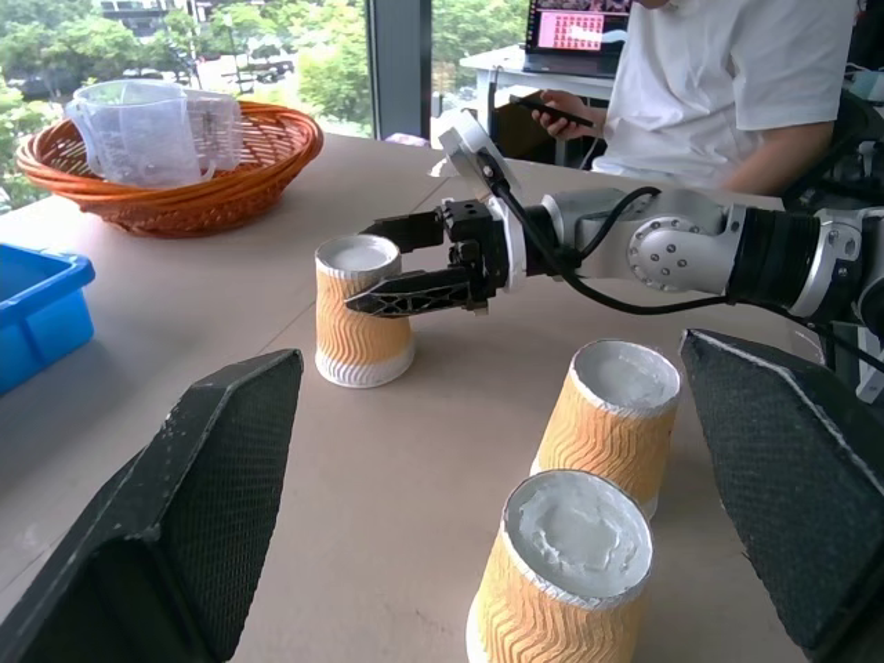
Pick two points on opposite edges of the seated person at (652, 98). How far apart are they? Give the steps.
Actual span ≈ 47.0 cm
Edges: (542, 98), (839, 98)
Span in the image = 839 - 542 = 297 px
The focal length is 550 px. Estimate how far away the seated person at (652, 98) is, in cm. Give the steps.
Depth = focal length · actual span / span in the image = 550 · 47.0 / 297 = 87.0 cm
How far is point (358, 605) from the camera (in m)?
0.243
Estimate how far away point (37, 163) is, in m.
0.507
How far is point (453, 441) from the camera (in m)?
0.327
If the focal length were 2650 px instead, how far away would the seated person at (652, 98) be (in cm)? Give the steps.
Depth = focal length · actual span / span in the image = 2650 · 47.0 / 297 = 419.4 cm
